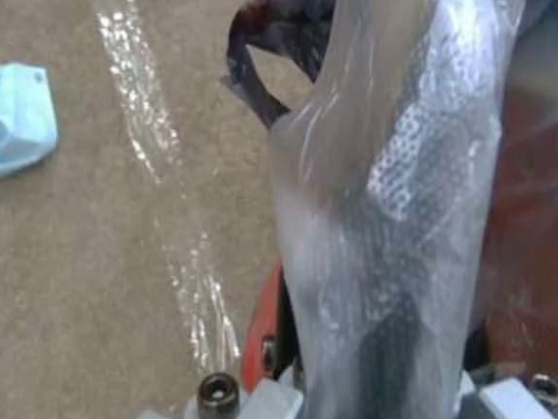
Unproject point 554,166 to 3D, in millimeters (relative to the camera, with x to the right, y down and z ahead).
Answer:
(107, -13, 179)

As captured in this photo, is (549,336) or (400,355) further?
(549,336)

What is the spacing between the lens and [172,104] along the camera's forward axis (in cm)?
48.3

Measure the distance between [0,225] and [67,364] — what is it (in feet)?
0.363

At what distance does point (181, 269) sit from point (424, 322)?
1.221 ft

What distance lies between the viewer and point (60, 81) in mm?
469

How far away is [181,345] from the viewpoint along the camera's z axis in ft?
1.357

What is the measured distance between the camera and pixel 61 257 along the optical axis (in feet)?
1.375

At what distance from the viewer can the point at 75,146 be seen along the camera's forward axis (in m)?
0.453

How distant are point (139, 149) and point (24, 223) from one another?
0.111m

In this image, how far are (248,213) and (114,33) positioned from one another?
0.645 ft

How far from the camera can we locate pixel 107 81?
47.9cm

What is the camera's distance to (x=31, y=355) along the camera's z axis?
390 mm

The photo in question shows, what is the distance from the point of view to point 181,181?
0.460 m

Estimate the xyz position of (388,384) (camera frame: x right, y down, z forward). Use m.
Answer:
(0.019, 0.023, 0.081)

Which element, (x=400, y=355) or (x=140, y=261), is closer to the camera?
(x=400, y=355)

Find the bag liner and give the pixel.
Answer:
[379,195]

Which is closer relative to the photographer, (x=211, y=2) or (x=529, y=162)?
(x=529, y=162)
